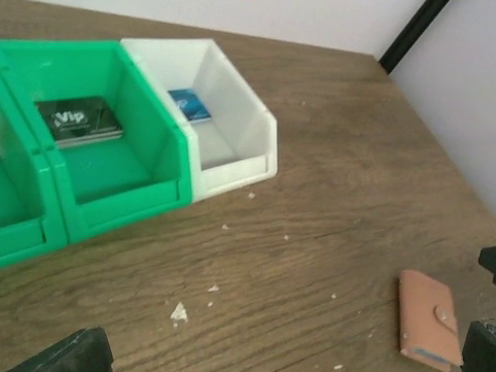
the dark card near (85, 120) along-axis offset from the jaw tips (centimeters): 34.5
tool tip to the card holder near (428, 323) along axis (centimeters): 29.5
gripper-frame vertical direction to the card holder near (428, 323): down
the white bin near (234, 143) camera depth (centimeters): 50.8
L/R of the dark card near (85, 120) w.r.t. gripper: left
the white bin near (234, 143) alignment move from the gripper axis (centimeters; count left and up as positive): [+6.5, -7.4]
